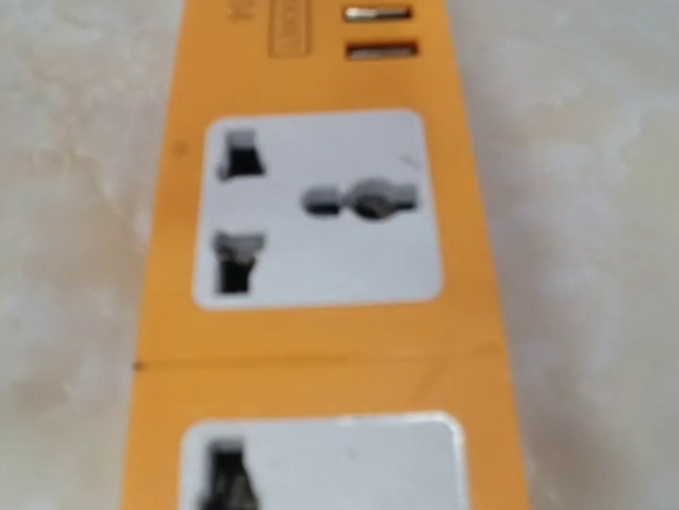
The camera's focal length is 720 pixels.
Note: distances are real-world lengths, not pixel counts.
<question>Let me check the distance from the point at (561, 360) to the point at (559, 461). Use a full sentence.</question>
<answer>Measured in 3D, the distance from the point at (561, 360) to the point at (559, 461) is 1.9 cm.</answer>
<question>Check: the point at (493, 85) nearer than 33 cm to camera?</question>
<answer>Yep.</answer>
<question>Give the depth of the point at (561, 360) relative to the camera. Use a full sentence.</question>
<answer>The range from the camera to the point at (561, 360) is 12.5 cm.</answer>
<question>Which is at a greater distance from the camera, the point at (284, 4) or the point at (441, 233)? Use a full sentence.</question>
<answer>In terms of distance to the camera, between the point at (284, 4) and the point at (441, 233) the larger belongs to the point at (284, 4).</answer>
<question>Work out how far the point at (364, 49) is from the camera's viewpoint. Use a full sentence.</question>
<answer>The scene depth at the point at (364, 49) is 12.0 cm.</answer>
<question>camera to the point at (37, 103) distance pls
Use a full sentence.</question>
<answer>The point at (37, 103) lies at roughly 17.0 cm from the camera.</answer>
